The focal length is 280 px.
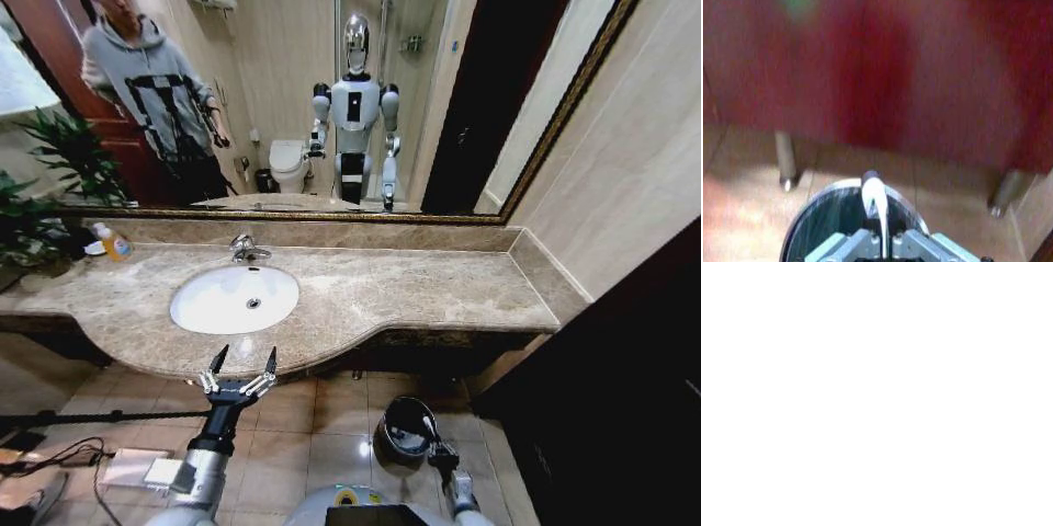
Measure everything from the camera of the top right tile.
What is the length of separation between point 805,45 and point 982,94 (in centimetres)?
33.3

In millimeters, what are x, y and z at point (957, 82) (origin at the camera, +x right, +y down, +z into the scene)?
(147, -66, 528)

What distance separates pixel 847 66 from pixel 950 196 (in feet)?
1.487

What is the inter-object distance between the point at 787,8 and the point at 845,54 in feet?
0.369

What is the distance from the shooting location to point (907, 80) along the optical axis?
52.7cm

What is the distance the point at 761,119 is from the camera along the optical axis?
23.17 inches

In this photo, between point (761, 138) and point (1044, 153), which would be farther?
point (761, 138)

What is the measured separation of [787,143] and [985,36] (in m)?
0.473

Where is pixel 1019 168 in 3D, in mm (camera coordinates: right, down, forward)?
(318, 62, 645)

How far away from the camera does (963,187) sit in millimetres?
832

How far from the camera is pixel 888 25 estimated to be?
1.548 ft

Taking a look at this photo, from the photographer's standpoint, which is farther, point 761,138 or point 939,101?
point 761,138

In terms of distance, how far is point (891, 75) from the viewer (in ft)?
1.716

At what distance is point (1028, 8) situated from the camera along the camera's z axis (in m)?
0.448

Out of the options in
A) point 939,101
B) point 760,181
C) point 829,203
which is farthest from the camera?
point 760,181

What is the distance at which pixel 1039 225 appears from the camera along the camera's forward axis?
26.70 inches

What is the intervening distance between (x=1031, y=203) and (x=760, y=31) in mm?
682

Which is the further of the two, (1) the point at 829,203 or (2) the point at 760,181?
(2) the point at 760,181

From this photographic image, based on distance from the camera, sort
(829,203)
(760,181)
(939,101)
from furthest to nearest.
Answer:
1. (760,181)
2. (939,101)
3. (829,203)

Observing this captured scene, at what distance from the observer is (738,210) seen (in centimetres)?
70.2

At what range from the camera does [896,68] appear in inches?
20.28

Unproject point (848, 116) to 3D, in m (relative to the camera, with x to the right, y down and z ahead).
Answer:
(-0.060, -0.022, 0.578)

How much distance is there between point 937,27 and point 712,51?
0.403 metres
